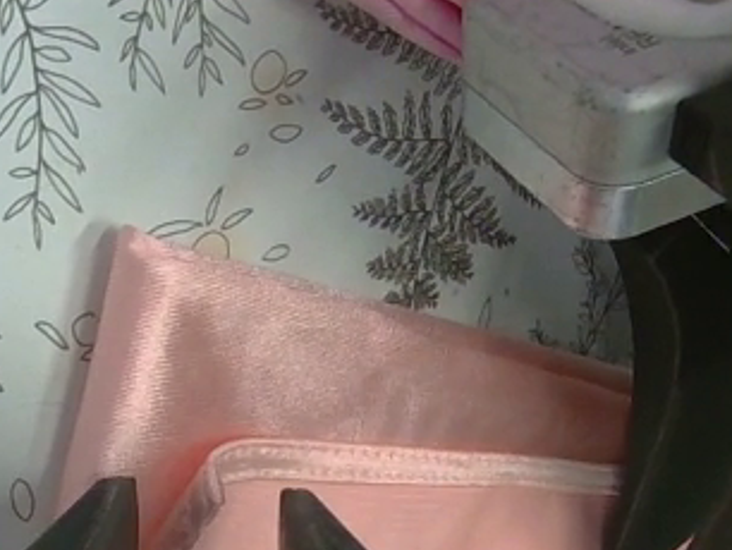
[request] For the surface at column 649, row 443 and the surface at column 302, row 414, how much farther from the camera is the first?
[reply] 5 cm
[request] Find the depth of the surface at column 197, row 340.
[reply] 15 cm
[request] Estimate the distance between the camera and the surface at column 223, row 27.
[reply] 16 cm
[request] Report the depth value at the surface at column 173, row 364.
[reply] 15 cm
